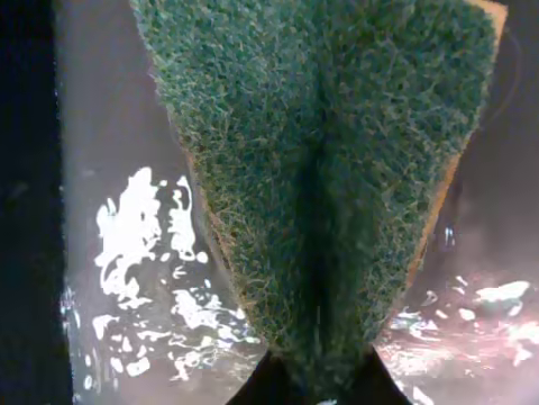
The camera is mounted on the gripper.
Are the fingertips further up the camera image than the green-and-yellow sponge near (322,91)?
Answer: No.
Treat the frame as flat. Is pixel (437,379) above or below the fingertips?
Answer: Below.
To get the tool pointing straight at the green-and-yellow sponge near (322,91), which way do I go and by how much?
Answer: Right by 0.1 cm; up by 6.1 cm.
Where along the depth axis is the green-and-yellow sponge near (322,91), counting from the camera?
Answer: About 6.5 cm.
